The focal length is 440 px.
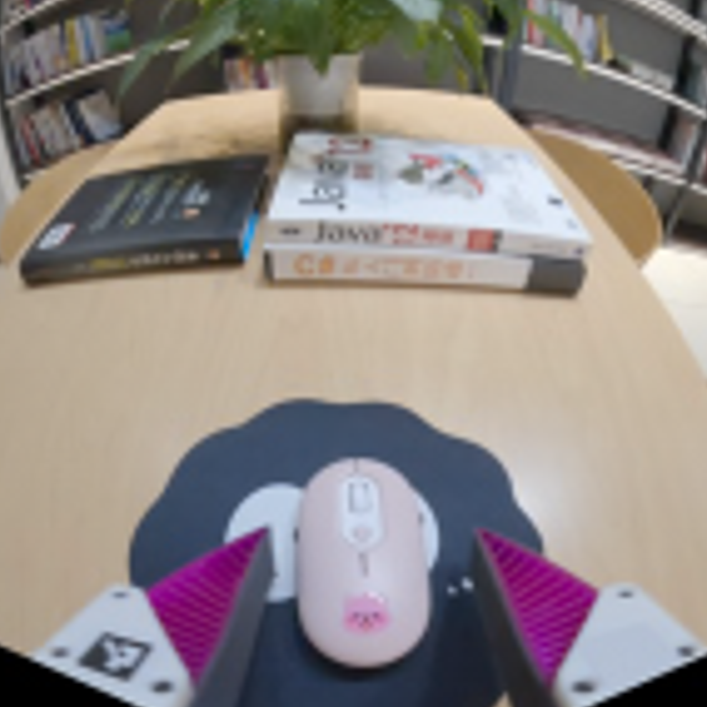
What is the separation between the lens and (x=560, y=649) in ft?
0.25

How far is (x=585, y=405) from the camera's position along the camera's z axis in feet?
0.88

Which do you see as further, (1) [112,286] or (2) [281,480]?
(1) [112,286]

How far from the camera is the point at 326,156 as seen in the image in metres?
0.39

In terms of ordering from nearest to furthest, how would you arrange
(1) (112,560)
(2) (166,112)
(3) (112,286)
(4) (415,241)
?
1. (1) (112,560)
2. (4) (415,241)
3. (3) (112,286)
4. (2) (166,112)

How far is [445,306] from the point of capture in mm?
330

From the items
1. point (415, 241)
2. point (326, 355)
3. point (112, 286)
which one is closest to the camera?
point (326, 355)

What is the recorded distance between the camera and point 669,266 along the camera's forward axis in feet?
5.92

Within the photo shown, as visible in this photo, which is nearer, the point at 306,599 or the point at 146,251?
the point at 306,599

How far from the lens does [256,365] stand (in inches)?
11.28

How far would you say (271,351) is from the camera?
29.5 cm

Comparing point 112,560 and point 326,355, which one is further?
point 326,355

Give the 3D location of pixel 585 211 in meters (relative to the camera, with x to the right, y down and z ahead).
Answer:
(0.282, -0.176, 0.460)

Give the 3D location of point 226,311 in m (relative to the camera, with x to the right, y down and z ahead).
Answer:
(-0.097, -0.033, 0.322)

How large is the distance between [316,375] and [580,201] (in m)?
0.42

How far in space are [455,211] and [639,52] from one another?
218.8 centimetres

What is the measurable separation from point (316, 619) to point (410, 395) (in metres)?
0.15

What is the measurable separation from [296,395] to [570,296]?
248 millimetres

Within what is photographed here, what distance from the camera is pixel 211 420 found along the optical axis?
25.7 centimetres

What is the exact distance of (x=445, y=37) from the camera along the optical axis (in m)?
0.37

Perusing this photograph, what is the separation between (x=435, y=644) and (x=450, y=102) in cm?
86.7

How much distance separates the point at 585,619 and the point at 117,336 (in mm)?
338

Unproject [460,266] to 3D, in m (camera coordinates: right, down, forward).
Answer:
(0.083, -0.069, 0.330)
